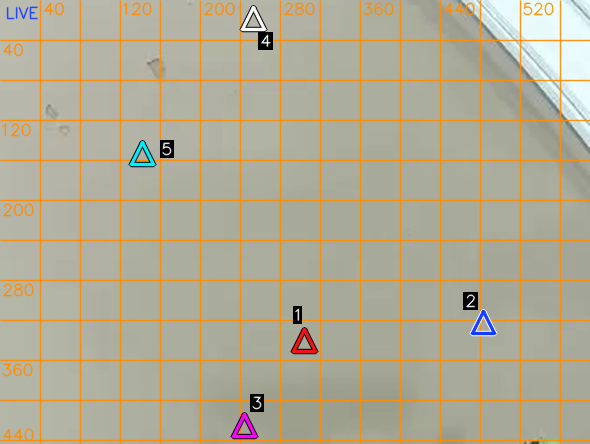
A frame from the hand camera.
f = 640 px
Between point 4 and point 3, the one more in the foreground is point 3.
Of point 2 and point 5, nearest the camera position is point 2.
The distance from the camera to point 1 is 0.25 m.
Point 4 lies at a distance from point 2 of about 0.17 m.
